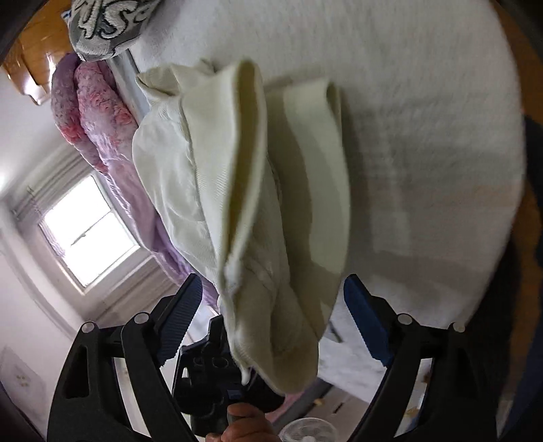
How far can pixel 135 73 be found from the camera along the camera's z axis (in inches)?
13.49

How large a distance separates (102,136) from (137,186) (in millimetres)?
264

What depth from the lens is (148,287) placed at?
260.7 centimetres

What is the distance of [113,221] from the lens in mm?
2338

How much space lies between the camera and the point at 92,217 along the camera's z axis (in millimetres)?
2089

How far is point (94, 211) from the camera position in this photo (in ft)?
6.89

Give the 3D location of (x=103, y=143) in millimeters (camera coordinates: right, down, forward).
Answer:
(-662, -305, 588)

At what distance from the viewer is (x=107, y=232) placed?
227.3 centimetres

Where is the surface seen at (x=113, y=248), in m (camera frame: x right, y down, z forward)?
(-2.239, 0.392, 2.353)

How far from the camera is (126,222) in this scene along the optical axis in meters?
2.42

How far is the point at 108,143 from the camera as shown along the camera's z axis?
577 millimetres

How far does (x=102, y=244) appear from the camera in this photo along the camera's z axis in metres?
2.22

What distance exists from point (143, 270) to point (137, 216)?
2293 millimetres

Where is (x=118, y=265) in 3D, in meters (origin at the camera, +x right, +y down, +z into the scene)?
(-2.140, 0.623, 2.342)
